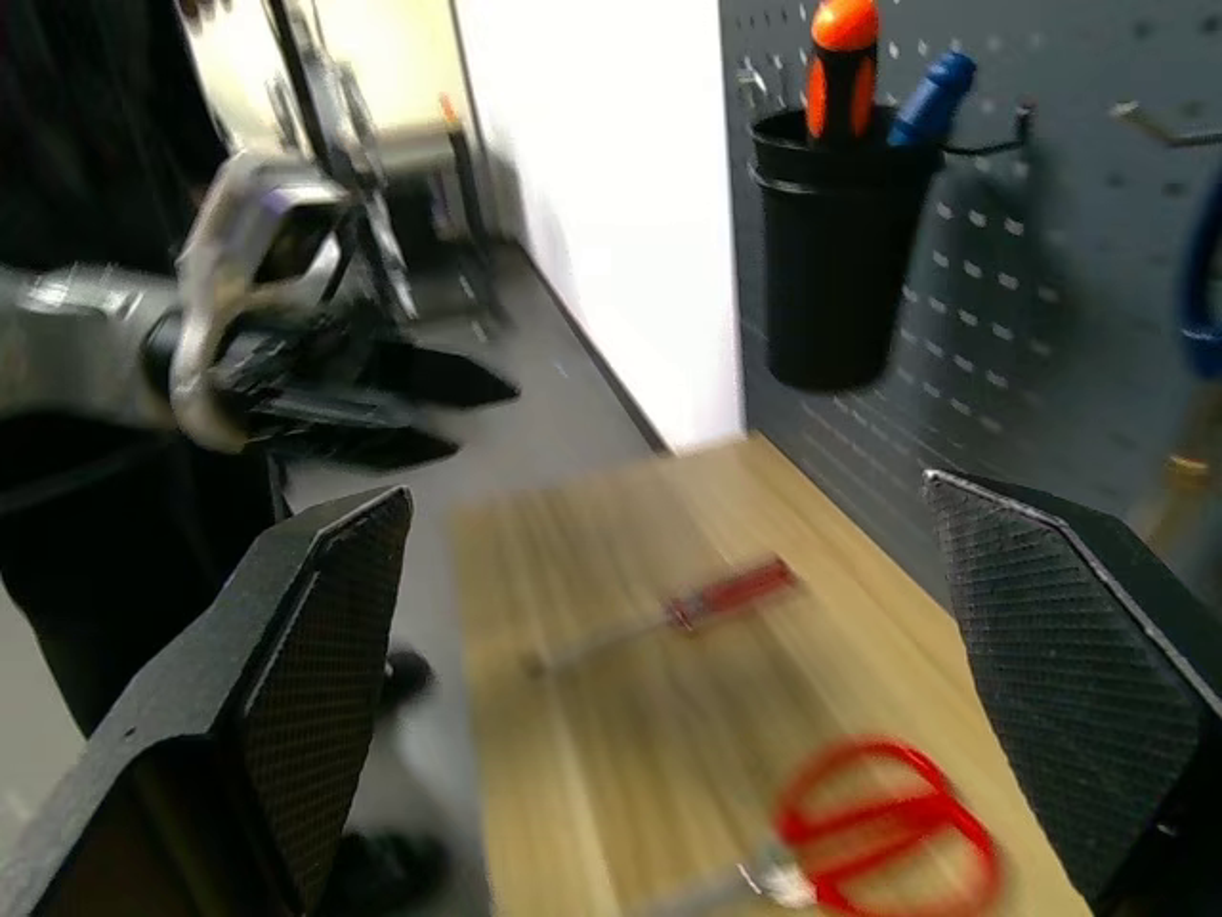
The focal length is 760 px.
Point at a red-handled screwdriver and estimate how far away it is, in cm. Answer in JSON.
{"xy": [842, 77], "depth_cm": 28.3}
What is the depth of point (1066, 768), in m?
0.07
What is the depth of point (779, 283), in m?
0.34
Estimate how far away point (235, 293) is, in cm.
27.9
